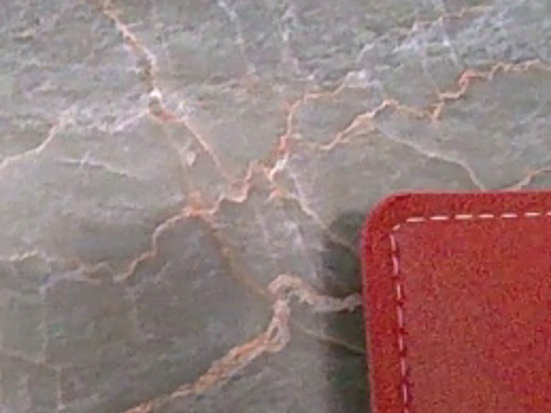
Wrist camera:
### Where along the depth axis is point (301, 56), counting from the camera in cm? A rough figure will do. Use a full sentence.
Along the camera's viewing axis, point (301, 56) is 11 cm out.

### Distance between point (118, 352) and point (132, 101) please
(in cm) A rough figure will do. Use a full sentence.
Taking depth into account, point (118, 352) and point (132, 101) are 3 cm apart.

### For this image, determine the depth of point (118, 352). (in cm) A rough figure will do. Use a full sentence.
The estimated depth of point (118, 352) from the camera is 10 cm.

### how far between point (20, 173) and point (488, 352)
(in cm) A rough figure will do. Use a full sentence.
The vector from point (20, 173) to point (488, 352) has a length of 6 cm.

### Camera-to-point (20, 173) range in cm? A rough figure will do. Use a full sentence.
Judging by eye, point (20, 173) is 10 cm from the camera.

